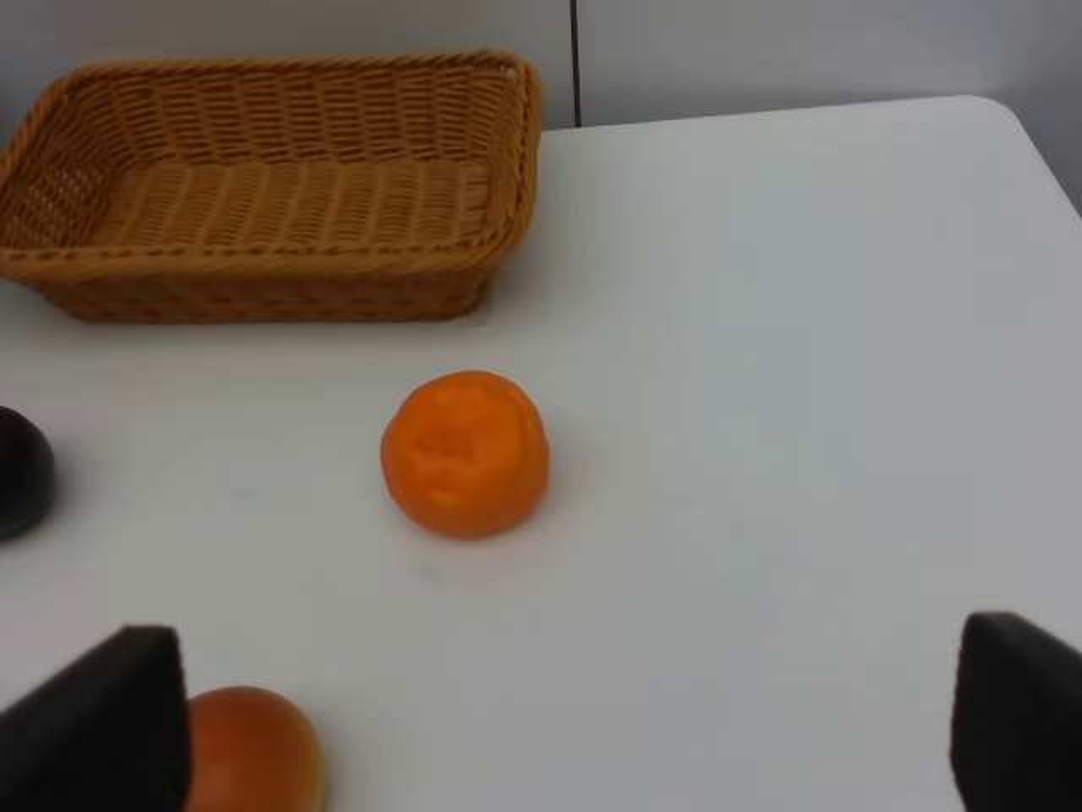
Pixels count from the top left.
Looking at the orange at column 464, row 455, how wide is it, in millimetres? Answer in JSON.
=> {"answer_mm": 71}
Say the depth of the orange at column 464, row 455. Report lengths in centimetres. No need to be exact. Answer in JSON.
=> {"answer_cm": 42}
